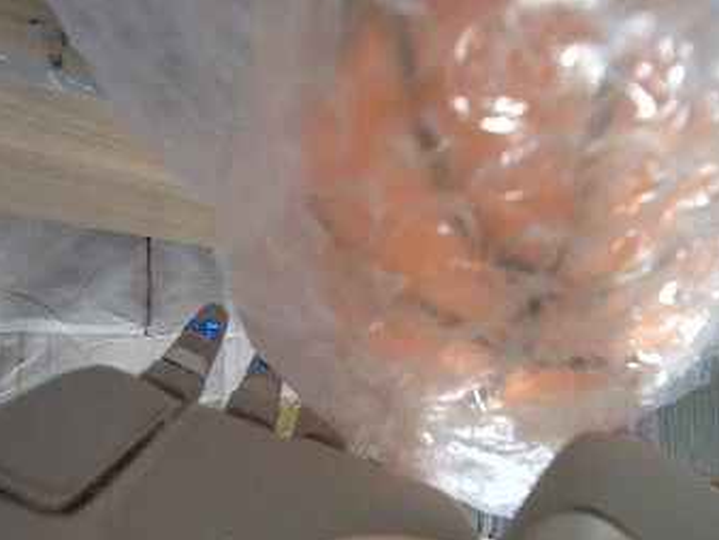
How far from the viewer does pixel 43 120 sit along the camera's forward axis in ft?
0.780

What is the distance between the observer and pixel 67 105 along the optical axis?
0.732ft

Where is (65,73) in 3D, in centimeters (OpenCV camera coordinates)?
(-12.1, -7.3, 20.0)

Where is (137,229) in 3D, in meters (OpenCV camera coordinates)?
(-0.202, -0.032, 0.431)

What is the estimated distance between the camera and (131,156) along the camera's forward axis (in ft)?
0.913

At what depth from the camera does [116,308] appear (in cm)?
44.4

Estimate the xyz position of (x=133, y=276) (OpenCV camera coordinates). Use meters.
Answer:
(-0.221, 0.007, 0.457)

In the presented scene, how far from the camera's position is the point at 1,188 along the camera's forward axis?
0.337 meters

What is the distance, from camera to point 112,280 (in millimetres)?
447

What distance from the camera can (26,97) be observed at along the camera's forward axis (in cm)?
21.8

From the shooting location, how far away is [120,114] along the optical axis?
0.754 feet

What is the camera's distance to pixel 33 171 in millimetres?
304
